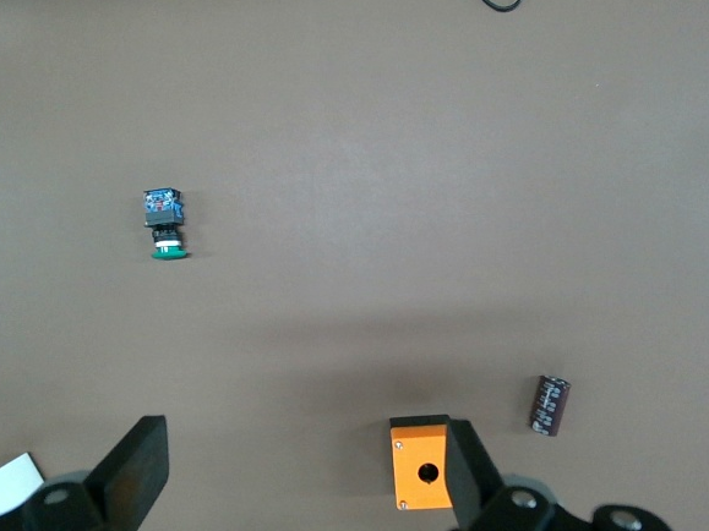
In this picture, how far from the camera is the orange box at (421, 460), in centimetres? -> 51.3
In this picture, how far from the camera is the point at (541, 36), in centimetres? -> 53.9
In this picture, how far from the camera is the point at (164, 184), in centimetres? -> 55.7
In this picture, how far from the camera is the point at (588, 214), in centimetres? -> 54.9
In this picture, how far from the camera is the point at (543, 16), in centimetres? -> 53.7
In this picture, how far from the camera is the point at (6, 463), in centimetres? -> 57.9
